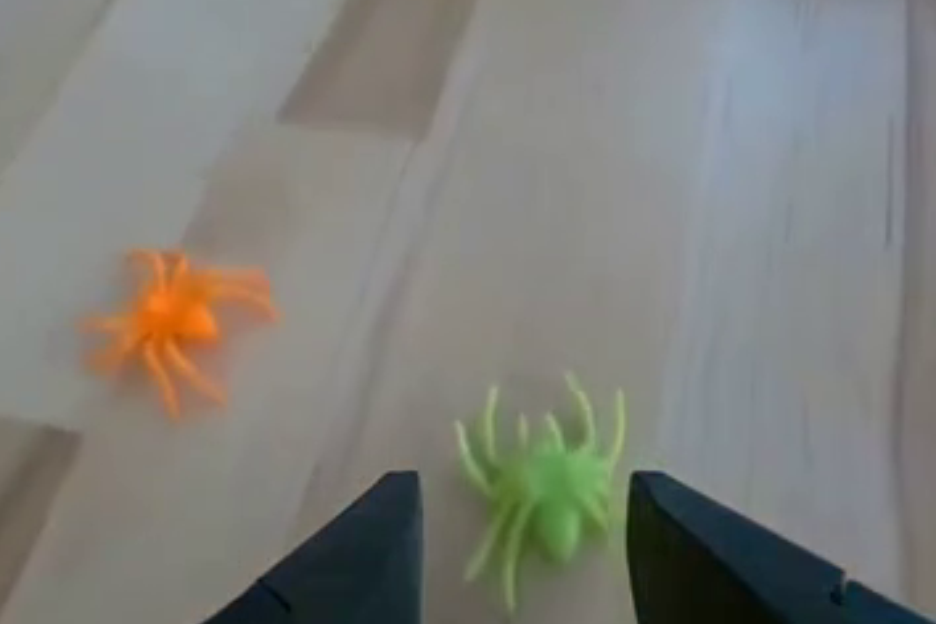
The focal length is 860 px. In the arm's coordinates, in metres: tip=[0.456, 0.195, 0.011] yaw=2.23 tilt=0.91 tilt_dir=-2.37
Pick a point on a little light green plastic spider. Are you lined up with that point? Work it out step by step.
Little light green plastic spider: pixel (538, 490)
Where the gripper would land if lowered straight down: (544, 542)
Offset right in the image ~ -0.001 m
Offset up in the image ~ 0.007 m
Image right, in the arm's axes = (cos(yaw), sin(yaw)) = (cos(2.23), sin(2.23)) = (-0.612, 0.790)
Image up, in the arm's axes = (-sin(yaw), cos(yaw)) = (-0.790, -0.612)
Move = offset right * image right + offset up * image up = -0.001 * (-0.612, 0.790) + 0.007 * (-0.790, -0.612) = (-0.005, -0.005) m
New position = tip + move = (0.456, 0.195) + (-0.005, -0.005) = (0.451, 0.190) m
Distance to move = sqrt((-0.005)**2 + (-0.005)**2) = 0.007 m
Lined up (within 0.02 m)? 0.007 < 0.02, so yes
